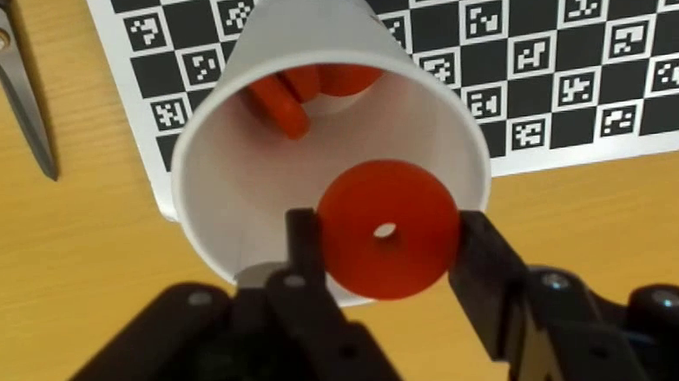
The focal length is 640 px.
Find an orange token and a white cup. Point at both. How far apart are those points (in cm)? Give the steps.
Orange token: pixel (386, 211), depth ≈ 16.1 cm
White cup: pixel (252, 174), depth ≈ 24.0 cm
Offset across the image ≈ 3.7 cm
Depth offset = 24.0 − 16.1 = 7.9 cm
Total distance = √(offset across the image² + depth offset²) = √(3.7² + 7.9²) = 8.7 cm
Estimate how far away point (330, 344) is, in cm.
9.8
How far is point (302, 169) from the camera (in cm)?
25.5
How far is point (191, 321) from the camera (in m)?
0.111
